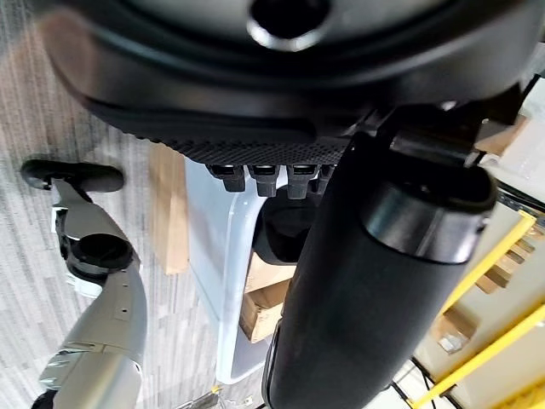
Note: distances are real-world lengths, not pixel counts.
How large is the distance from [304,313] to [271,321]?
54.6 centimetres

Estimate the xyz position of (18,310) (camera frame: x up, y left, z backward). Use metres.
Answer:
(-0.246, 0.701, -0.669)

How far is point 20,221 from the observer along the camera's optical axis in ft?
1.835

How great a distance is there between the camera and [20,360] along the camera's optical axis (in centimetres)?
75.5

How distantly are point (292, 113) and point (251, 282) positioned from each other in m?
0.494

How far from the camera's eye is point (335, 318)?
0.064 meters

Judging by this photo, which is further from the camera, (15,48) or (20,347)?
(20,347)

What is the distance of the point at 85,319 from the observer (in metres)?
0.306

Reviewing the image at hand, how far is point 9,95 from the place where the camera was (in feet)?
1.433

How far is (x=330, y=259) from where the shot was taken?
2.39 inches

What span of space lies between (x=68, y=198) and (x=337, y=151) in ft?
1.848

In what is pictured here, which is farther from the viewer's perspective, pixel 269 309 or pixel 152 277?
pixel 152 277

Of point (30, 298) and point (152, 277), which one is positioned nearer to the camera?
point (30, 298)

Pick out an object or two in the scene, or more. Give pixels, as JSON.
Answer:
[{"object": "box wall", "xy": [213, 256]}]

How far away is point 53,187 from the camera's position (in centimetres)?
50.4

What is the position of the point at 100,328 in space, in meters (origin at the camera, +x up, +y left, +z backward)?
(-0.128, 0.213, -0.298)

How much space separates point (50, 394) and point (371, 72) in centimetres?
36.1

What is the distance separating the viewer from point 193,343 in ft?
3.906
